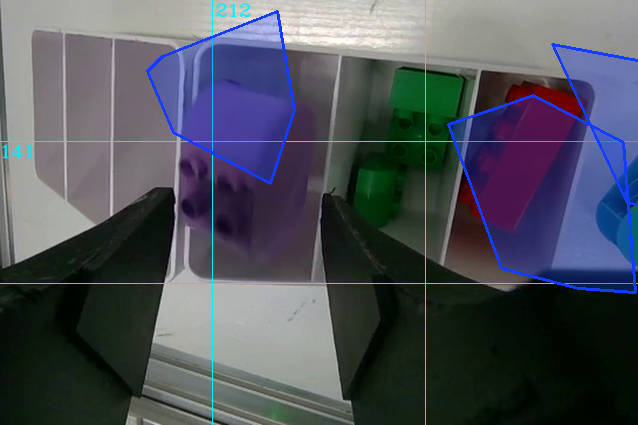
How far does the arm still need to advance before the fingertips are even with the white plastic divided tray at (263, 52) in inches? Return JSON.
{"value_in": 2.2}
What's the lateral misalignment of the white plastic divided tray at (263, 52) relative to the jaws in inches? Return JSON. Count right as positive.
{"right_in": 0.2}
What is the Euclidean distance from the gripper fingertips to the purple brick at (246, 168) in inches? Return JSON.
{"value_in": 0.7}
